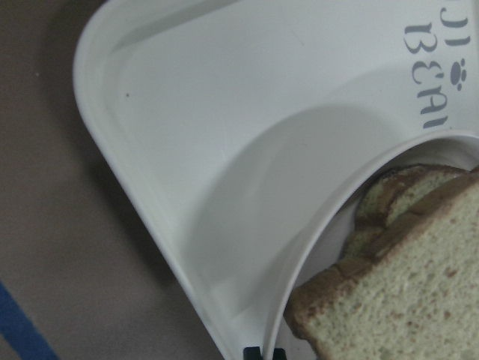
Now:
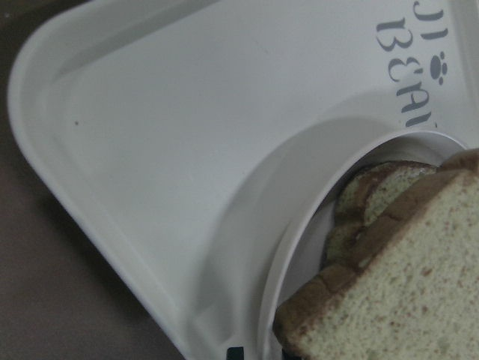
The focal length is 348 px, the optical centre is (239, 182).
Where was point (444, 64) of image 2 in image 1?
[463, 71]
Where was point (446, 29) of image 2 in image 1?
[468, 37]
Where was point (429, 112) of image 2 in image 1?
[446, 116]
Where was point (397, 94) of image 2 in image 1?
[418, 96]
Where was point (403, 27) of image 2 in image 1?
[429, 31]
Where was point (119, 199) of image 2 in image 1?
[159, 171]
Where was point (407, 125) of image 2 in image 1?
[424, 127]
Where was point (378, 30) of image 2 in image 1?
[406, 32]
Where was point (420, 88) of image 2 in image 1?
[439, 92]
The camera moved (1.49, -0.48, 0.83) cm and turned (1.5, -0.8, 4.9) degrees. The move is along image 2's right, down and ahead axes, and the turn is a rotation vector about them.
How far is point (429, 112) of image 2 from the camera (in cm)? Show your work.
Same point in image 1: (446, 116)
Lens distortion: small
With the camera's turn undone = (446, 116) rotated by (-1.5, 0.8, -4.9) degrees = (445, 107)
Disparity in x = 445 - 429 = 16 px
Pixels from centre = 445 - 239 = 206 px
Depth = (focal length · move right - pixels from centre · move ahead) / disparity = (348 · 1.49 - 206 · 0.83) / 16 = (518.52 - 170.98) / 16 = 347.54 / 16 = 21.7 cm
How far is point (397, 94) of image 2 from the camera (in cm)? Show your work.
Same point in image 1: (418, 96)
Lens distortion: small
With the camera's turn undone = (418, 96) rotated by (-1.5, 0.8, -4.9) degrees = (415, 90)
Disparity in x = 415 - 397 = 18 px
Pixels from centre = 415 - 239 = 176 px
Depth = (focal length · move right - pixels from centre · move ahead) / disparity = (348 · 1.49 - 176 · 0.83) / 18 = (518.52 - 146.08) / 18 = 372.44 / 18 = 20.7 cm
